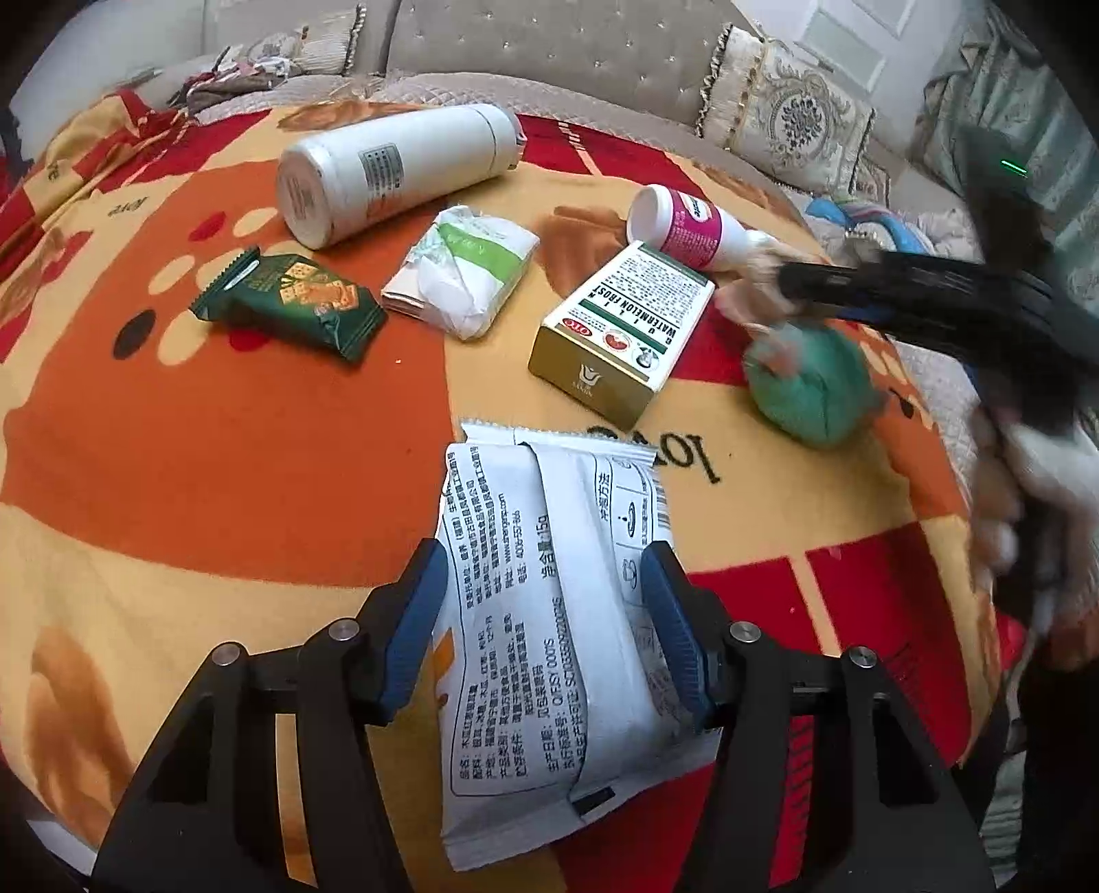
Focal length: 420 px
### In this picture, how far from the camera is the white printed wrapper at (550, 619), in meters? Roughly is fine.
0.11 m

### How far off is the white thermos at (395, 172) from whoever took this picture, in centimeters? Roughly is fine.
17 cm

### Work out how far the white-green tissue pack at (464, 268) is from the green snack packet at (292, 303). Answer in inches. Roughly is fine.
3 in

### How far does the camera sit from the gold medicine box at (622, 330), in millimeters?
158 mm

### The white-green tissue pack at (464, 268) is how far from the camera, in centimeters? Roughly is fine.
17 cm

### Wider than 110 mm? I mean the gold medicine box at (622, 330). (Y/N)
N

